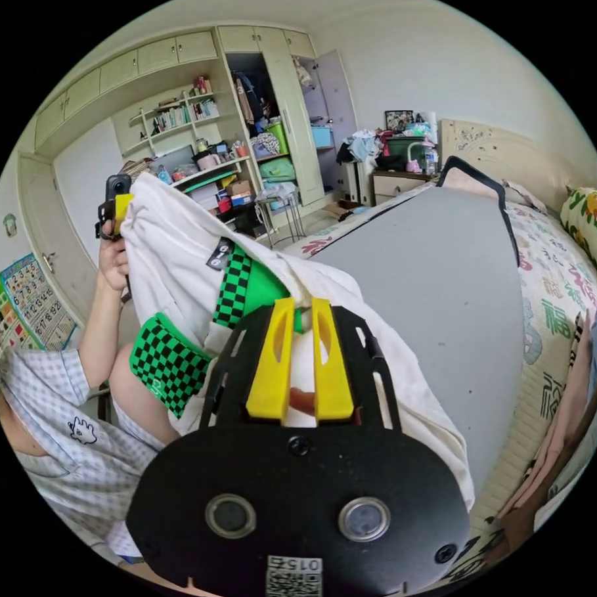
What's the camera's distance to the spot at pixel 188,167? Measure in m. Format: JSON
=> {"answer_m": 1.45}
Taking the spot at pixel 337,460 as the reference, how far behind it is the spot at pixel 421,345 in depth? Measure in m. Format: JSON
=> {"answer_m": 0.16}
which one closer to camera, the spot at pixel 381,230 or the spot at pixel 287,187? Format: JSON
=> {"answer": "spot at pixel 381,230"}
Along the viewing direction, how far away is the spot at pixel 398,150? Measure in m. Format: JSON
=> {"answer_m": 1.26}
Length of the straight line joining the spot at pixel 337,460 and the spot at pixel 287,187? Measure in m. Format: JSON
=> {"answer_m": 1.45}
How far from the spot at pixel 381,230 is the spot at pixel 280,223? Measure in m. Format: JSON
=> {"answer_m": 1.96}
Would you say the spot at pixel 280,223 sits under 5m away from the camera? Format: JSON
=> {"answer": true}
